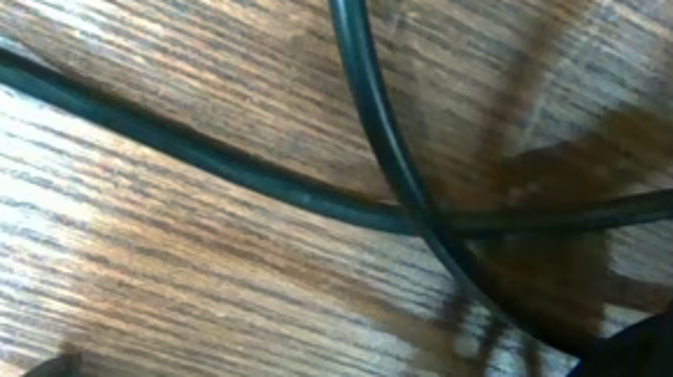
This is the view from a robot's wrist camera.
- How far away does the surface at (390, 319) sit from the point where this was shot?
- It's 10.0 cm away.
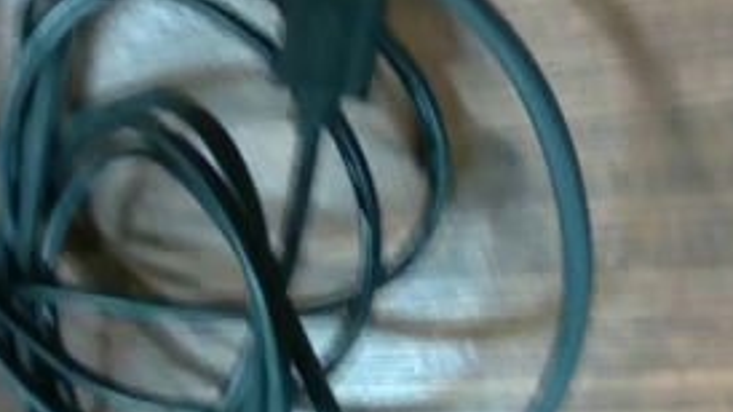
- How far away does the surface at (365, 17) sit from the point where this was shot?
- It's 12.9 cm away.
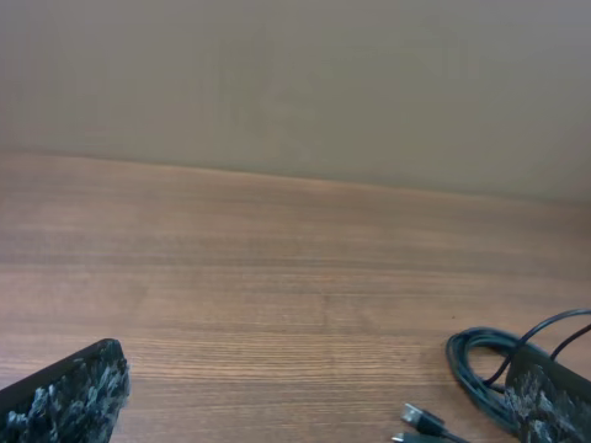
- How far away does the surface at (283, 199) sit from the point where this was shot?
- It's 55.2 cm away.
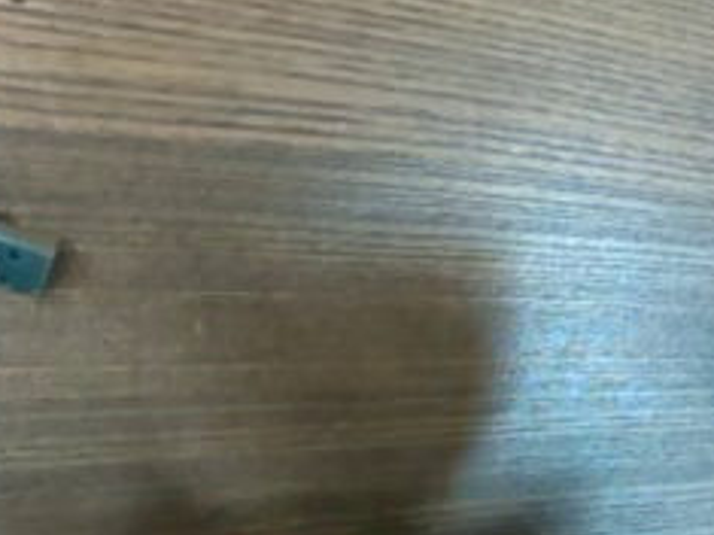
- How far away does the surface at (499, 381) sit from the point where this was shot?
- It's 23.7 cm away.
